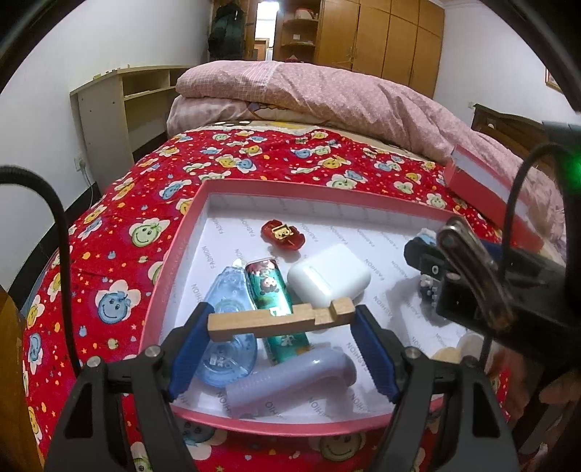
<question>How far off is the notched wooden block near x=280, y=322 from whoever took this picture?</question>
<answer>Approximately 10.3 cm</answer>
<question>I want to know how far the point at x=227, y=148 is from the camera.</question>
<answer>Approximately 33.6 cm</answer>
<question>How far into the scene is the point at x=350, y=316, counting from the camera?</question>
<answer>Approximately 10.6 cm</answer>
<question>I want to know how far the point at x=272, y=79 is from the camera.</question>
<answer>Approximately 52.0 cm</answer>
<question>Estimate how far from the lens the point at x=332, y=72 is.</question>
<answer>Approximately 56.5 cm</answer>
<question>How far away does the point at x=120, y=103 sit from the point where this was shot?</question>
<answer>Approximately 70.3 cm</answer>
